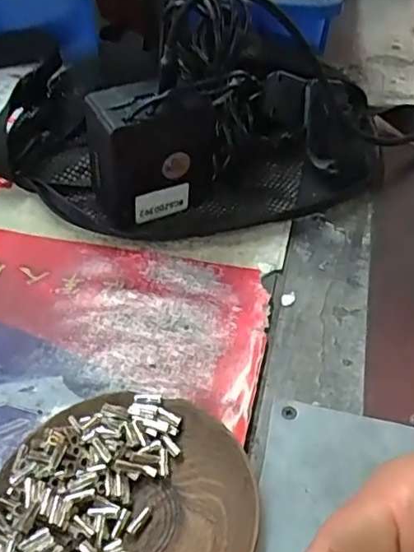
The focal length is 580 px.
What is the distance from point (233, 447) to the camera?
0.888 ft

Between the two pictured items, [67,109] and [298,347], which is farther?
[67,109]

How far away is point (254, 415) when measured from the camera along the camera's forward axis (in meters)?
0.303

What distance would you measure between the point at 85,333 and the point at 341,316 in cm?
15.2

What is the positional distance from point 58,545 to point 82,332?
0.129 metres

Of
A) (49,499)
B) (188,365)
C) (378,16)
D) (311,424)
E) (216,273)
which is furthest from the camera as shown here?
(378,16)

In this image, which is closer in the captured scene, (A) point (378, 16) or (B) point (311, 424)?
(B) point (311, 424)

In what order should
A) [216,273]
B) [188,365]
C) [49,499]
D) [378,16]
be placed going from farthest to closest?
[378,16] → [216,273] → [188,365] → [49,499]

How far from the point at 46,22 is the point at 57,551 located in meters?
0.449

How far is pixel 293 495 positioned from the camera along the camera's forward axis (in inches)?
10.40

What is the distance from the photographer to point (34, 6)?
1.689 feet

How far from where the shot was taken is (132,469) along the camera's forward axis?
0.884 ft

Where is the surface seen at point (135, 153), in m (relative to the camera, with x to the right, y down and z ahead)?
(-0.044, -0.075, 0.362)

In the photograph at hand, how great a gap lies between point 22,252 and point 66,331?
0.248 ft

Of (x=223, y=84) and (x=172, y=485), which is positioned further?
(x=223, y=84)

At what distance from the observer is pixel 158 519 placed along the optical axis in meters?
0.259

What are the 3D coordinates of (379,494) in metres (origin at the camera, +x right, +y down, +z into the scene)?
(0.054, 0.068, 0.179)

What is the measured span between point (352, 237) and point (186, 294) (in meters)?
0.123

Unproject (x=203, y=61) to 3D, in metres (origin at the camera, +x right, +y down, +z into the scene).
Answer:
(-0.002, -0.139, 0.386)

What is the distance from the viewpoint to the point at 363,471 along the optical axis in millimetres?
270

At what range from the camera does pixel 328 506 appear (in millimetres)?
261

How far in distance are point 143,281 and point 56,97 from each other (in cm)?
21.1

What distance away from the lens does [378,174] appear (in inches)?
17.12
